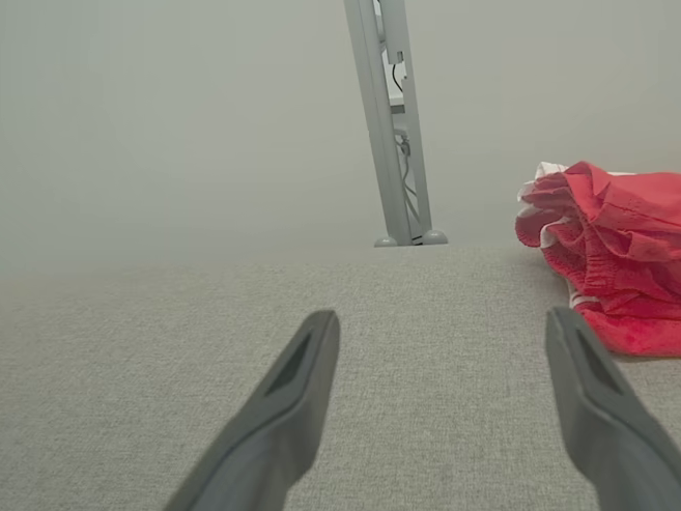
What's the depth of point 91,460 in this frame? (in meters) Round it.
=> approximately 0.28 meters
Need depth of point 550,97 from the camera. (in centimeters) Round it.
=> approximately 66 centimeters
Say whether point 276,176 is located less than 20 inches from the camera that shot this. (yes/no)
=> no
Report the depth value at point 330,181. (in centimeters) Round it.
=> approximately 77 centimeters
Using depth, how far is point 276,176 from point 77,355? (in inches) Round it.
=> approximately 18 inches
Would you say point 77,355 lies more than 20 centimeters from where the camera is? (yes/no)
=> yes
